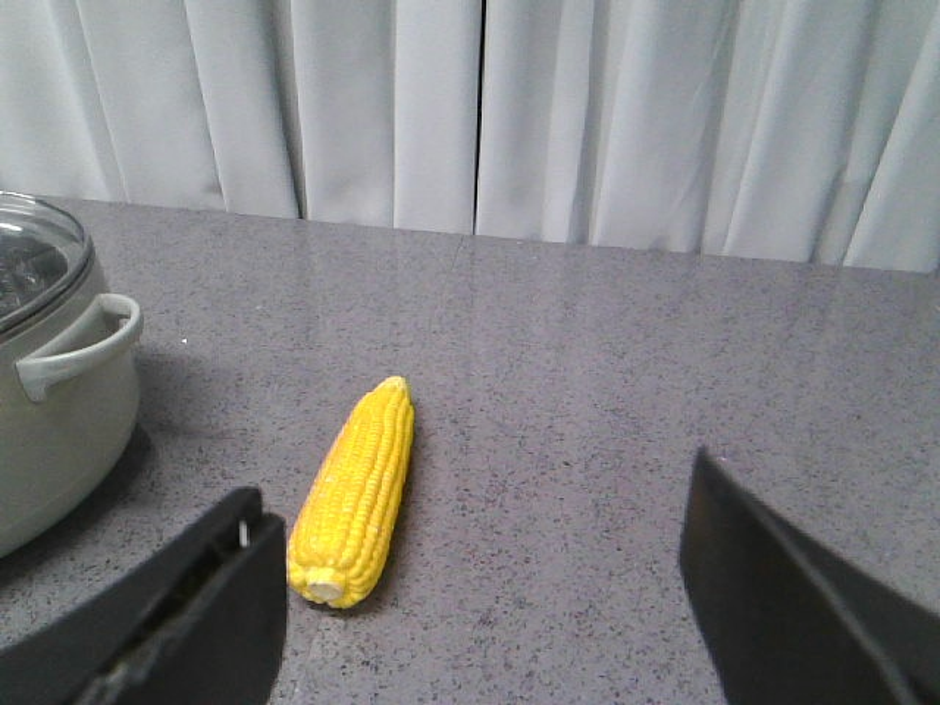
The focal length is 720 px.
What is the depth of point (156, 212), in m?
0.819
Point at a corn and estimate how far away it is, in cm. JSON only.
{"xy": [341, 536], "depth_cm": 36.5}
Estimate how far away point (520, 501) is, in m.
0.452
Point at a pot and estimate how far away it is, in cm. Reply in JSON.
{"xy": [69, 389], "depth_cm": 38.4}
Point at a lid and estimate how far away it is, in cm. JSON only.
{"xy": [44, 243], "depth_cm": 45.5}
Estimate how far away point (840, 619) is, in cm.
7.3
